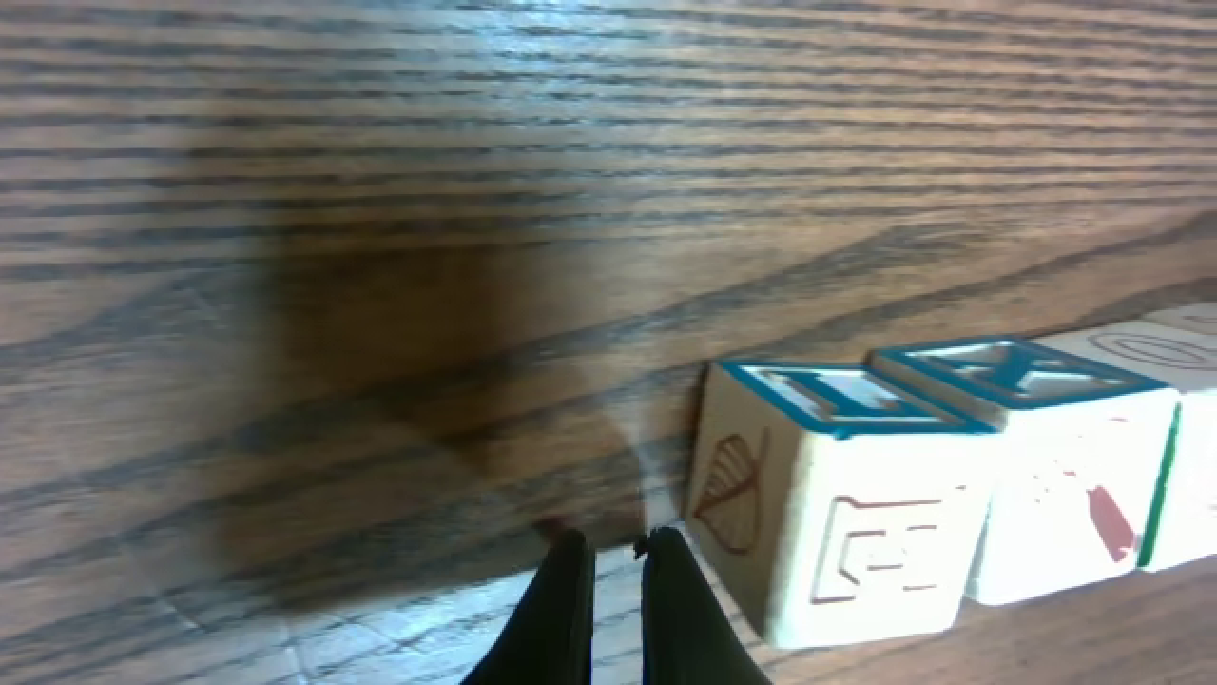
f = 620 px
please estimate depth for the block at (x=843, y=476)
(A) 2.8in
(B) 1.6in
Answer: (A)
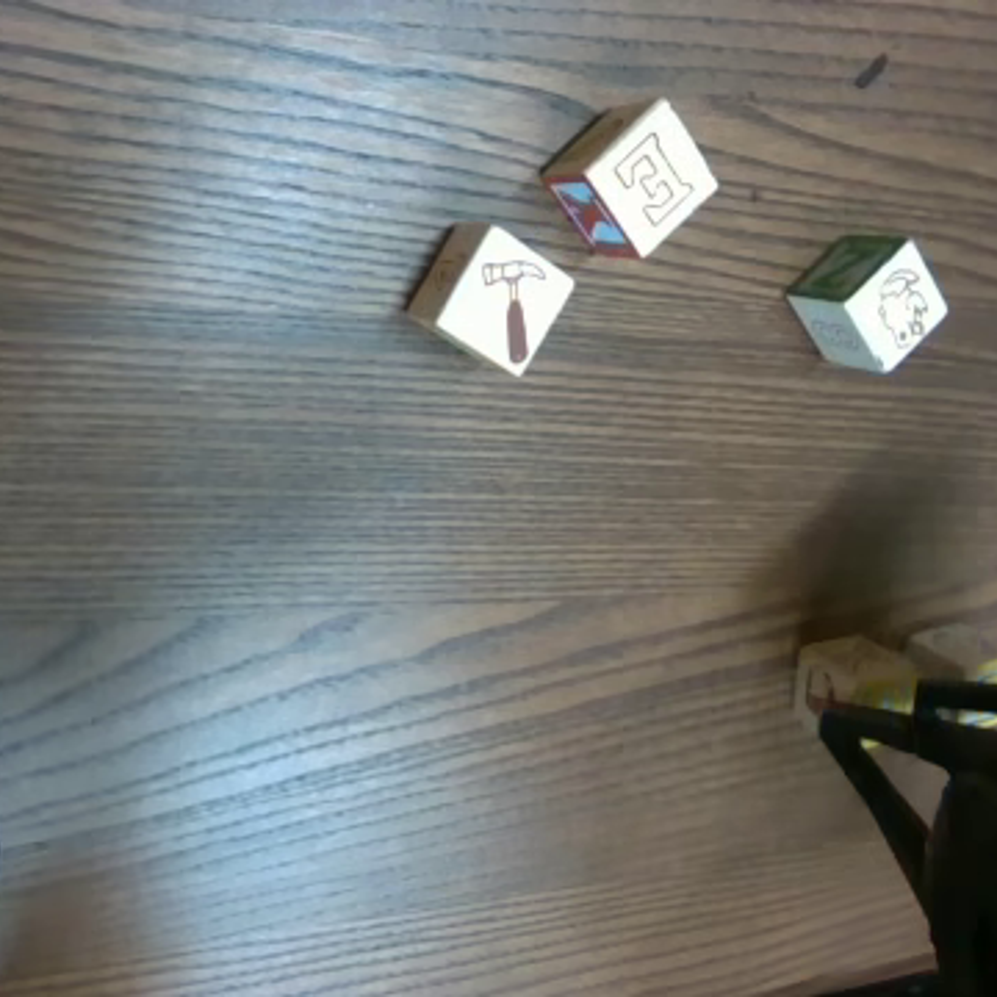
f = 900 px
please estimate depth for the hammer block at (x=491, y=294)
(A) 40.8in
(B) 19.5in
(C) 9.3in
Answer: (C)
